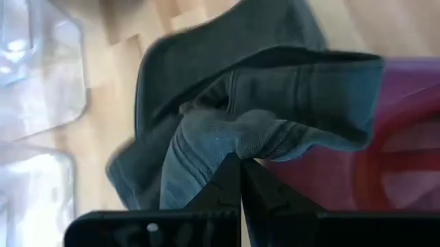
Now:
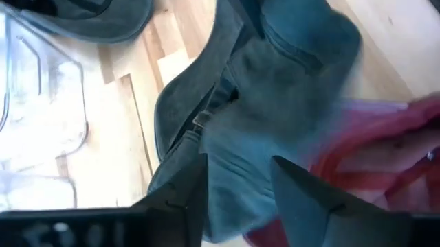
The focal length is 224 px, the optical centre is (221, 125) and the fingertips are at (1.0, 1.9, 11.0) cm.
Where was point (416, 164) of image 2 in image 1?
out of view
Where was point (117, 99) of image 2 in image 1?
[123, 61]
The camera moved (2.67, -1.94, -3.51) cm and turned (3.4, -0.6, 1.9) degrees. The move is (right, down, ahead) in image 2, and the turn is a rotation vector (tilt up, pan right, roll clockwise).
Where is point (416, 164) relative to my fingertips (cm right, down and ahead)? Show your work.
In image 1: out of view, so can't triangulate
Estimated depth ≈ 17.5 cm
Right of the camera ≈ 15.5 cm
Down from the camera ≈ 3.1 cm
From the fingertips = (right, down, depth) − fingertips = (15.5, 3.1, 17.5) − (1.0, 1.9, 11.0) = (14.5, 1.2, 6.5) cm
If I closed now, would that point be between the fingertips? no
